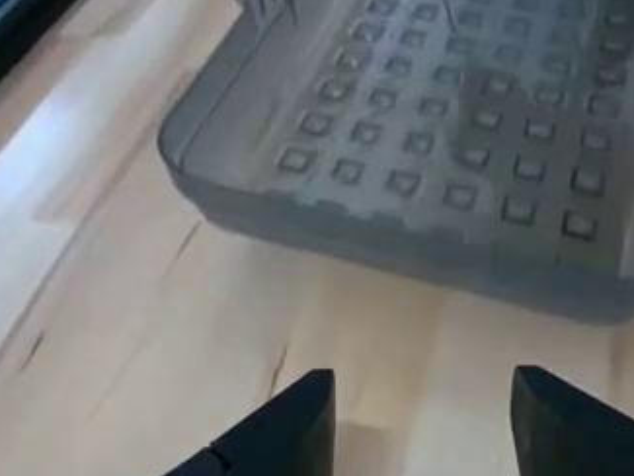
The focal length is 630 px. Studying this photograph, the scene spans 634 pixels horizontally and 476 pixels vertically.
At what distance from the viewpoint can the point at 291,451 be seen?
7.2 cm

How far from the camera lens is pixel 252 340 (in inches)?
7.00

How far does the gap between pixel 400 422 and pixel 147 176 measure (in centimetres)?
13.8

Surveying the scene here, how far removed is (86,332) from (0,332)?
0.100ft

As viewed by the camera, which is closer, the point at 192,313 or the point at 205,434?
the point at 205,434

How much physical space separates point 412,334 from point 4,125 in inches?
8.23

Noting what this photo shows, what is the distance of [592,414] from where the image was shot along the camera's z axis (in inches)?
3.16

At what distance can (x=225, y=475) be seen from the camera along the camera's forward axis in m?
0.067

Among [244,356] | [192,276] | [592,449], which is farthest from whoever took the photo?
[192,276]

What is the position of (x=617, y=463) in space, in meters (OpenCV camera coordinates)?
(0.034, 0.025, 0.066)

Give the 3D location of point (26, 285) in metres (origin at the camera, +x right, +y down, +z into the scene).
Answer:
(-0.095, 0.016, 0.216)

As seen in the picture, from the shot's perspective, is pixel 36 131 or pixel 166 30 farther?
pixel 166 30

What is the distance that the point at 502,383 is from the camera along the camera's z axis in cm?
15.1

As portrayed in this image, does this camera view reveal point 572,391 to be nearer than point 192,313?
Yes

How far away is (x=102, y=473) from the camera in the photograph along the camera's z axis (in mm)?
162

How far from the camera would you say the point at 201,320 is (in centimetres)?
18.7

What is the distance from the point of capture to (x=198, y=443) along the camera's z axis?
16.0 centimetres

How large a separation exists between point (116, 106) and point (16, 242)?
2.93 inches

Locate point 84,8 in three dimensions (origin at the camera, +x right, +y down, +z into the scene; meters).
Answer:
(-0.116, -0.115, 0.339)

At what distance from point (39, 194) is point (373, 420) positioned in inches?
6.35

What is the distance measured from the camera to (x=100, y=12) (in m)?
0.333

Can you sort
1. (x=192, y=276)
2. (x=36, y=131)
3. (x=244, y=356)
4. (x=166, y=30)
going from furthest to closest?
(x=166, y=30), (x=36, y=131), (x=192, y=276), (x=244, y=356)
